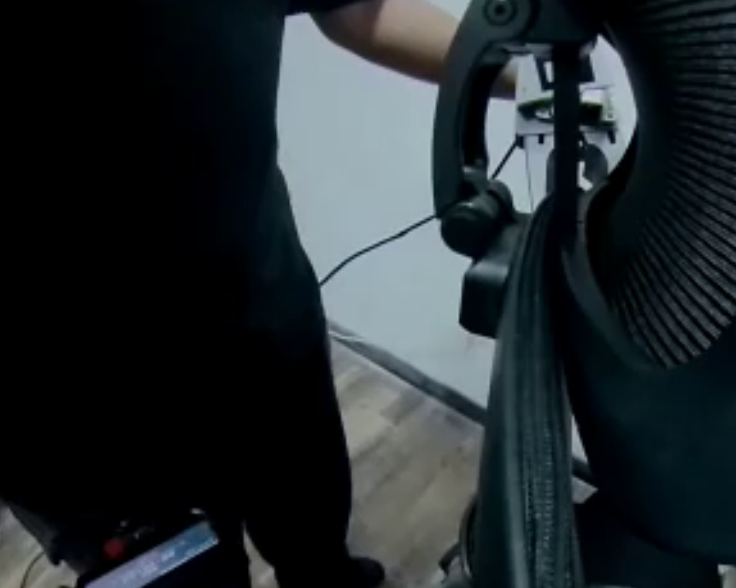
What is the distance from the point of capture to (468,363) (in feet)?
4.34

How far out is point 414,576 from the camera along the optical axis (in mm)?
903

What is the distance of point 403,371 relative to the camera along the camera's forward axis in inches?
61.38

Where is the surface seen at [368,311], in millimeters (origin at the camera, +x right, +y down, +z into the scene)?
(0, 71, 1639)

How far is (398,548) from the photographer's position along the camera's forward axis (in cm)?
98.6

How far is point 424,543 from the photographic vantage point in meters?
0.99

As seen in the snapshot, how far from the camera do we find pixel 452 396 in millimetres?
1410

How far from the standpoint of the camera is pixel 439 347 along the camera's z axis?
1403 millimetres

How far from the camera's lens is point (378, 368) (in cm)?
164.9

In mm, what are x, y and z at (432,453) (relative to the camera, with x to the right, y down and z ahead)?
(195, 537, 1261)

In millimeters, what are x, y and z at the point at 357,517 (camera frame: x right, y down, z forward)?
(-71, 656, 1092)

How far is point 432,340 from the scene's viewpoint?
1421 mm

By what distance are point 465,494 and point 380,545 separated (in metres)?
0.31
